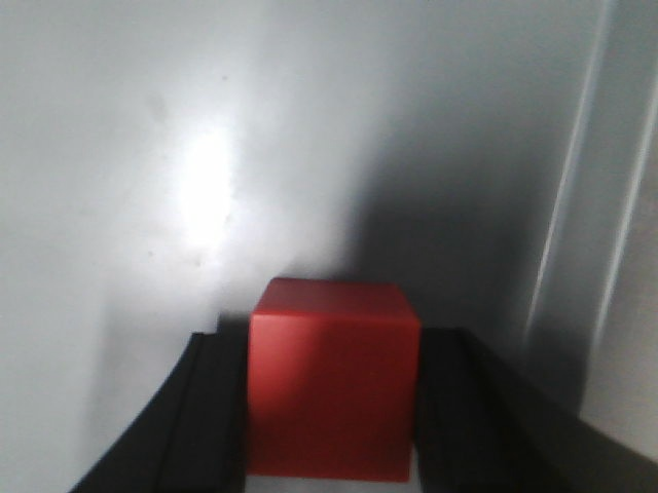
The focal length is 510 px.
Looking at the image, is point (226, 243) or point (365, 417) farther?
point (226, 243)

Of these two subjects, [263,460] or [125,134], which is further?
[125,134]

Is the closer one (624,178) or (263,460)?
(263,460)

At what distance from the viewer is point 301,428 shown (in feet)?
0.347

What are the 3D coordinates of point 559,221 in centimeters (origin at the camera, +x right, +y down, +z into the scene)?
(6.1, -0.2, 13.8)

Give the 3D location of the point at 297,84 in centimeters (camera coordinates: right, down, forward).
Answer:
(-0.9, -3.9, 13.8)

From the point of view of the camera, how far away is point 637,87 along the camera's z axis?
128 mm

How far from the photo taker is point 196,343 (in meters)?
0.112

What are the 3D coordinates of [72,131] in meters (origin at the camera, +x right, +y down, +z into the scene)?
(-0.071, -0.027, 0.140)

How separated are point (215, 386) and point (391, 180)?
0.236ft

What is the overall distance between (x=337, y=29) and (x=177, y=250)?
7.4 centimetres

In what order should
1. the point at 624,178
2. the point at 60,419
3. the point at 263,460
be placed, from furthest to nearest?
1. the point at 60,419
2. the point at 624,178
3. the point at 263,460

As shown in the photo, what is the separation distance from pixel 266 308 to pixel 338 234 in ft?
0.131

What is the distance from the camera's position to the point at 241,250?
142mm

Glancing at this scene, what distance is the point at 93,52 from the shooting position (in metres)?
0.139

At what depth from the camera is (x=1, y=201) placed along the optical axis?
14.3 cm

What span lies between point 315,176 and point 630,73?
0.084 m

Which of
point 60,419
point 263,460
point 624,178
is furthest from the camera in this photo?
point 60,419

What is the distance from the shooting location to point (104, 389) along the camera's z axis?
0.147m

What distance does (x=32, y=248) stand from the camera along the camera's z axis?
0.144 metres

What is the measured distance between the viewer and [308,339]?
4.11 inches

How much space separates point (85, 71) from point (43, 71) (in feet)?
0.038

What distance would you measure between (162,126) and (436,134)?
0.245ft
